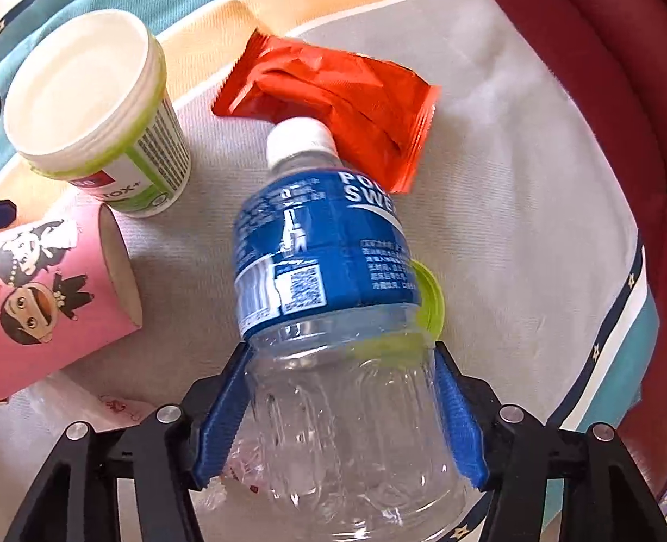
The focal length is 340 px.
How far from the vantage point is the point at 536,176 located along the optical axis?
19.7 centimetres

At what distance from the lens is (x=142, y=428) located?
0.221ft

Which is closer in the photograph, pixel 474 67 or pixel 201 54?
pixel 201 54

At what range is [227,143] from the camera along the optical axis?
15.1 cm

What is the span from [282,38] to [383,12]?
87mm

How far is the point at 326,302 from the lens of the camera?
0.092 meters

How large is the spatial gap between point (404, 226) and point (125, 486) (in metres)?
0.202

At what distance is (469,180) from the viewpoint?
182 mm

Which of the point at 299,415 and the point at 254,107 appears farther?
the point at 254,107

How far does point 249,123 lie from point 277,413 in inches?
5.32

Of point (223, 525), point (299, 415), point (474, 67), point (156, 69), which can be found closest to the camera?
point (156, 69)

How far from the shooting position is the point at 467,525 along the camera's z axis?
0.172m

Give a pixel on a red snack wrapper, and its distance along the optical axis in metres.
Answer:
(341, 100), 0.137 metres

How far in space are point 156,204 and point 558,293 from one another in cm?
24.9

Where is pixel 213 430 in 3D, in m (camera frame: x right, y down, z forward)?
(-0.031, 0.041, 0.075)

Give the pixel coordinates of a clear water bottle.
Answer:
(325, 252)

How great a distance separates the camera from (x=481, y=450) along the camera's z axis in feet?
0.218

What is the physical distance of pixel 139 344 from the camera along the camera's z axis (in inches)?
5.37

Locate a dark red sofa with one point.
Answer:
(646, 78)

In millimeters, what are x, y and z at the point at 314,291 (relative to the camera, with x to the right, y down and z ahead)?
(-5, 6, 93)

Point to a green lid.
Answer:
(427, 296)
